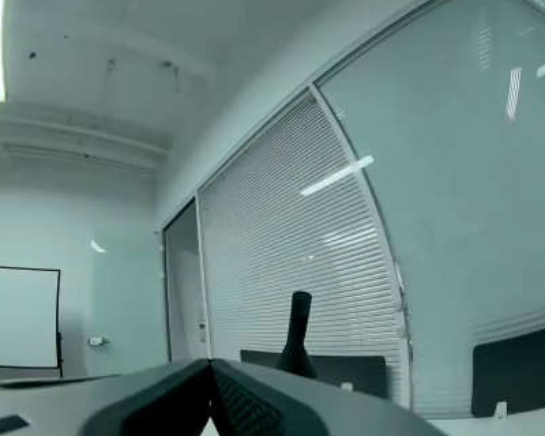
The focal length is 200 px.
Which object, the lamp at x=296, y=329 or the spot at pixel x=157, y=294, has more distance to the camera? spot at pixel x=157, y=294
Which object, the spot at pixel x=401, y=285 or the spot at pixel x=130, y=359, has more distance to the camera? spot at pixel x=130, y=359
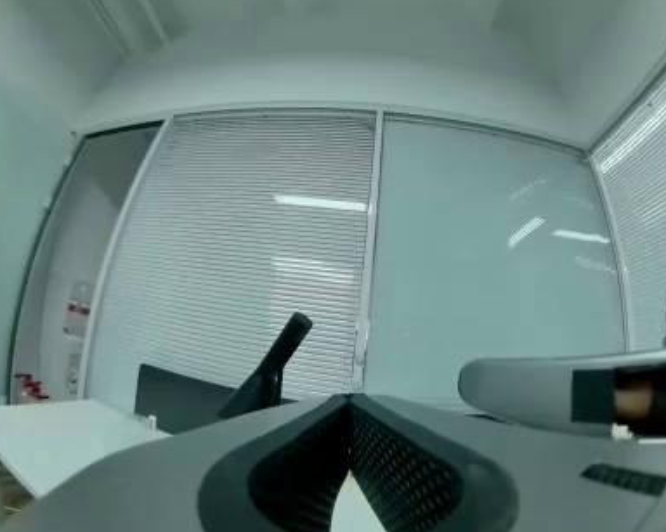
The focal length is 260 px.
Which object, the lamp at x=278, y=357 or the spot at pixel x=240, y=61, has more distance to the camera? spot at pixel x=240, y=61
Which object, the spot at pixel x=153, y=132 or the spot at pixel x=302, y=219, has more distance to the camera? spot at pixel x=153, y=132
